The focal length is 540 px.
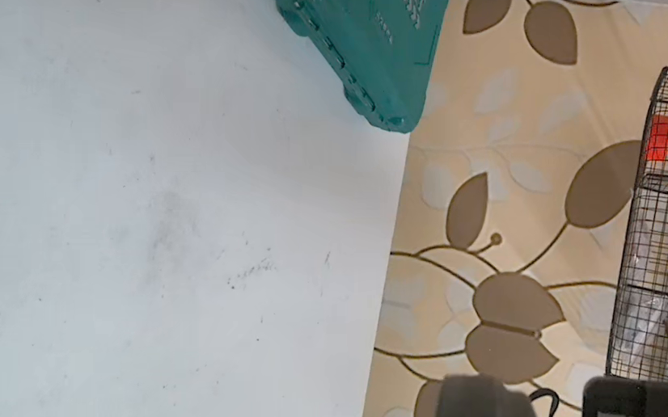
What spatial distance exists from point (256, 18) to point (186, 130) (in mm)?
98

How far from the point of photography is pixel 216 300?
1.426ft

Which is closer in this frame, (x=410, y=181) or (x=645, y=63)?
(x=645, y=63)

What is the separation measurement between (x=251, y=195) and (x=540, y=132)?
0.46 meters

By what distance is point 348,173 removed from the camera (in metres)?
0.59

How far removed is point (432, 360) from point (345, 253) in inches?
10.58

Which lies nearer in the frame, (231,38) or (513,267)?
(231,38)

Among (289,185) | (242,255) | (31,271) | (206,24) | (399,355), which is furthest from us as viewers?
(399,355)

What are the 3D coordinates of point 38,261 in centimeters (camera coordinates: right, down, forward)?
(-13.3, 2.6, 31.6)

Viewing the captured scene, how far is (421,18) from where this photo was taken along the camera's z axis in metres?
0.56

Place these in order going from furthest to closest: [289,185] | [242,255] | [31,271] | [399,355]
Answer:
[399,355] → [289,185] → [242,255] → [31,271]

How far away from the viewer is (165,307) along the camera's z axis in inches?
15.46

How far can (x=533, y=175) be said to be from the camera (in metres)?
0.74

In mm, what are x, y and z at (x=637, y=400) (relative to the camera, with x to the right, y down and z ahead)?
(106, 64, 168)

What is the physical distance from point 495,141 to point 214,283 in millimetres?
481

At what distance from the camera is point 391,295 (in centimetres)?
81.8

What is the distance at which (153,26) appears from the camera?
1.170 feet

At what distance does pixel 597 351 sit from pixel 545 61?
15.62 inches

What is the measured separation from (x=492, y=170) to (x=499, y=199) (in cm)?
4.0

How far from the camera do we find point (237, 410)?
0.47m

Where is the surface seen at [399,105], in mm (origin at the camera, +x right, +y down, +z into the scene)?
(67, -93, 546)

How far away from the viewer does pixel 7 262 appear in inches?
11.96

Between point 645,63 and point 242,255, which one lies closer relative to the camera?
point 242,255
